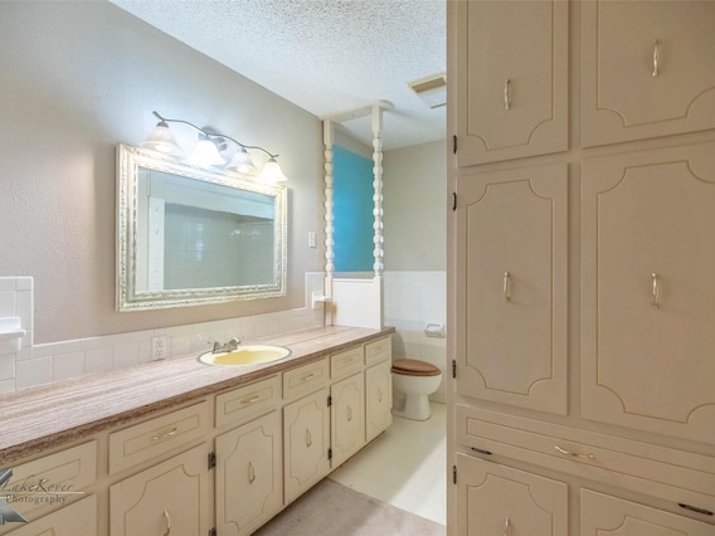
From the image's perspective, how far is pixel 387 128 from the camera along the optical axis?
125 inches

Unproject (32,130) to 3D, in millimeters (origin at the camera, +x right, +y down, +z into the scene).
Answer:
(-1299, -550, 1387)

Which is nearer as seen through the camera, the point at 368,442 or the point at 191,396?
the point at 191,396

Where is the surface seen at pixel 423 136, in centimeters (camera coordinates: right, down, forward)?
(63, -125, 334)

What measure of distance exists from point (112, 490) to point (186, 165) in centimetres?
152

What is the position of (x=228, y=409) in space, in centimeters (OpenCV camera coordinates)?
(-56, 61, 151)

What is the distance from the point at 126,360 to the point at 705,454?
7.00 ft

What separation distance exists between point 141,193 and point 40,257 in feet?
1.64

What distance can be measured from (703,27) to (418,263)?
2.73 metres

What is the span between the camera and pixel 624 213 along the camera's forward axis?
98 centimetres

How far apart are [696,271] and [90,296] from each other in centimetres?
216

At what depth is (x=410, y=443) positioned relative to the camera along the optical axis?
2.66 m

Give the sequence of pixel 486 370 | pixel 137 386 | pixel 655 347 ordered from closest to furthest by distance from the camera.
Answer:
pixel 655 347 < pixel 486 370 < pixel 137 386

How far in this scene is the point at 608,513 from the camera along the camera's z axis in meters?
1.00

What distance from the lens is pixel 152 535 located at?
1255mm

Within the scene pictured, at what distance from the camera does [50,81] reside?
4.70ft

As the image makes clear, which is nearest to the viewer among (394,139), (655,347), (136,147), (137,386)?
(655,347)

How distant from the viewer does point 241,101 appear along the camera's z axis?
225cm

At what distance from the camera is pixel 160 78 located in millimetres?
1825

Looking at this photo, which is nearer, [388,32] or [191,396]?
[191,396]

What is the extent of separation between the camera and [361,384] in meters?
2.41

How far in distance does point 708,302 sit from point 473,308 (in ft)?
1.90

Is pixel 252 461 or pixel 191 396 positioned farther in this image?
pixel 252 461
